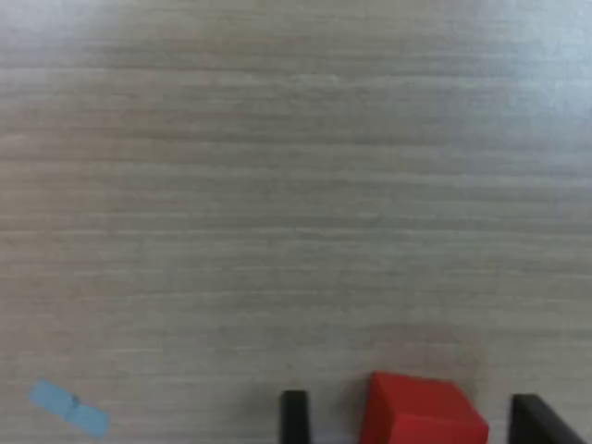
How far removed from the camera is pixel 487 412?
17.2 cm

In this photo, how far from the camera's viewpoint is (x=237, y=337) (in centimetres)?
16.2

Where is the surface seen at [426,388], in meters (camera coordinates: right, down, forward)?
(0.037, 0.047, 0.161)

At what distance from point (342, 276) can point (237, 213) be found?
3.5cm

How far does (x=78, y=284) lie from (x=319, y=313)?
6.7 cm

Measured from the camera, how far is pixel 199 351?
0.161 meters

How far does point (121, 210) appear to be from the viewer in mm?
153

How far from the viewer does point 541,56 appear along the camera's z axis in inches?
6.18

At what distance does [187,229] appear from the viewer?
156 mm

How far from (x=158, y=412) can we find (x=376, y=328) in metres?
0.067

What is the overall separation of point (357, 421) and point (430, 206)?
6.7 centimetres

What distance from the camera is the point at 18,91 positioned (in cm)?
14.7

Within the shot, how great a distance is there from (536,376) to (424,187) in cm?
6.8

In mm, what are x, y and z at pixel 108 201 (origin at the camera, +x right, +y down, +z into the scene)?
(-50, -6, 153)

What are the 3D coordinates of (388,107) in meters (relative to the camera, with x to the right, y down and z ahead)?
(0.026, -0.032, 0.156)

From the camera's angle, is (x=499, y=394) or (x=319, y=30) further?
(x=499, y=394)

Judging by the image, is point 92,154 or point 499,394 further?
point 499,394

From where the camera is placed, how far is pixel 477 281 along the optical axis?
166mm

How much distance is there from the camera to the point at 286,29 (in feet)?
0.492

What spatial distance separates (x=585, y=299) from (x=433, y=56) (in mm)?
85
